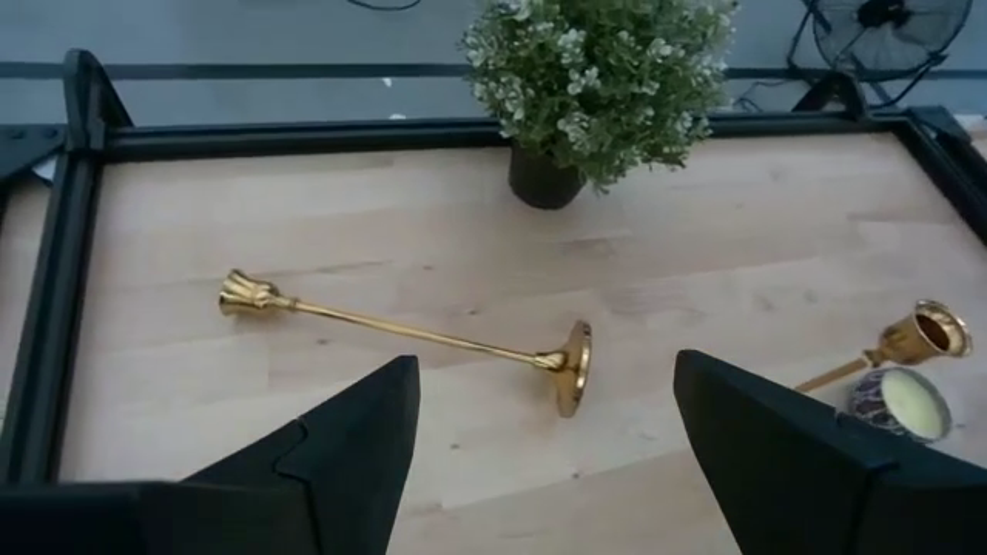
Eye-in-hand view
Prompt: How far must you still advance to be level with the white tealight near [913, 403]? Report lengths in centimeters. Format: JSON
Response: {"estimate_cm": 23}

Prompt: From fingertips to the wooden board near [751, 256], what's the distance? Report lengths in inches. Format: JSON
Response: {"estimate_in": 17}

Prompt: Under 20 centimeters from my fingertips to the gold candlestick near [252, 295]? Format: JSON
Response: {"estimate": false}

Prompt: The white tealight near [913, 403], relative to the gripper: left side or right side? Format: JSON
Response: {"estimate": "right"}

